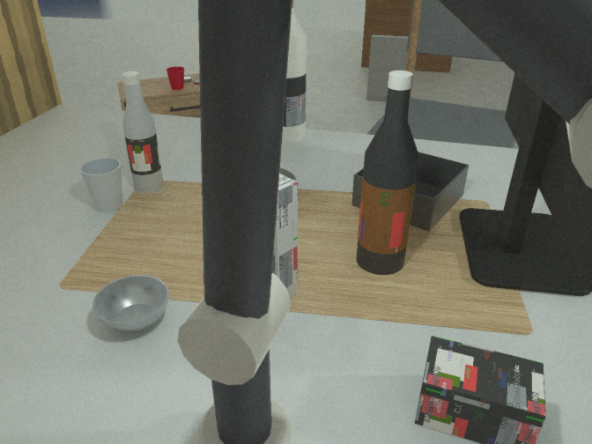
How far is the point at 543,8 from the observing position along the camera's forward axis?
0.267 m

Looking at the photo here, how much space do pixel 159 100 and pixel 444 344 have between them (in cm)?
169.4

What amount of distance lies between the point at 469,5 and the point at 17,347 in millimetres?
674

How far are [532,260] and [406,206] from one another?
0.778ft

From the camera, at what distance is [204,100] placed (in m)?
0.334

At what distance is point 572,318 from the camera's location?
29.22 inches

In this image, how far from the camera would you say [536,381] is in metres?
0.560

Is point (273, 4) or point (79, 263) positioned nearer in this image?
point (273, 4)

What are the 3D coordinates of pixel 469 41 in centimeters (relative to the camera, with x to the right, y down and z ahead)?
(59.2, -61.5, 182.1)

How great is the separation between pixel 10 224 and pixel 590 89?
0.946 metres

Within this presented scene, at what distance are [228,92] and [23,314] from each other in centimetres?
58.4

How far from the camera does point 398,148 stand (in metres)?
0.715

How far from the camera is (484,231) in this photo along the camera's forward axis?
0.906m

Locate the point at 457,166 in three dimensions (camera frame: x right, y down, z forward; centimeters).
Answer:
(30.5, -10.6, 101.0)

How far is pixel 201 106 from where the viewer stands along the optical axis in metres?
0.346

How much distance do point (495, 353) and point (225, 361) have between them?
322 millimetres

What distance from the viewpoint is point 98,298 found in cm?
71.3

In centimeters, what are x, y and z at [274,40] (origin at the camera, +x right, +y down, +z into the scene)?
(-1.3, -10.7, 30.9)

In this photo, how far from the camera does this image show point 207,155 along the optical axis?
13.95 inches
